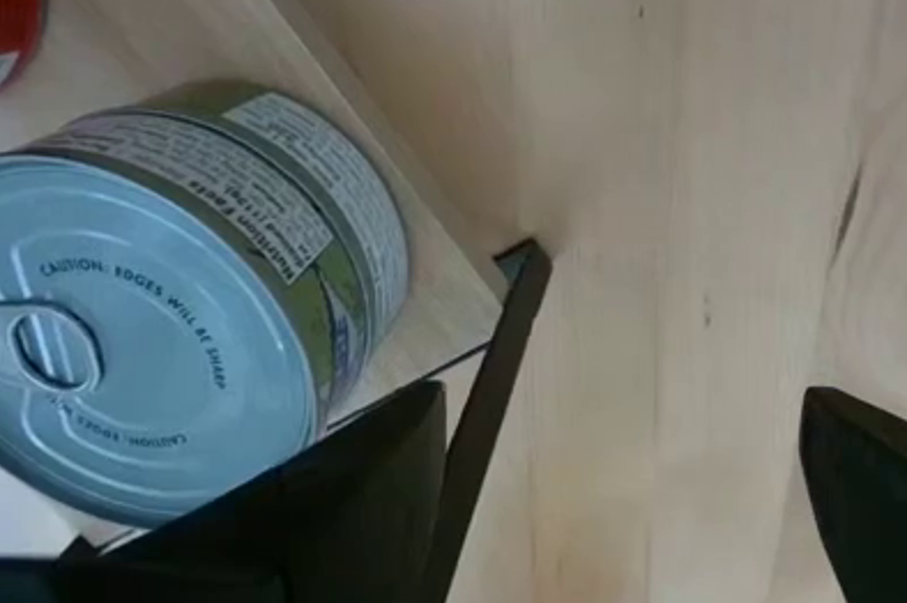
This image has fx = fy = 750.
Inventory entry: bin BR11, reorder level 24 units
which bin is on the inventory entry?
BR11
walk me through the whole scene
Silver-lidded canned goods with green labels sit on a pale wooden surface at the left, with part of something red in the top left corner. More light wood fills the right side. Dark gripper parts come in from the bottom and the right edge.
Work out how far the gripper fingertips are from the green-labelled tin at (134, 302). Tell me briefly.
About 0.095 m from the green-labelled tin at (134, 302).
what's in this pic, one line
A wrist-camera view of canned food with a pull-ring lid on pale wood, with dark gripper parts in the frame.
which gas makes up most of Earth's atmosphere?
Nitrogen
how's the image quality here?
It's a bit soft and dimly lit, but the larger print is still readable.
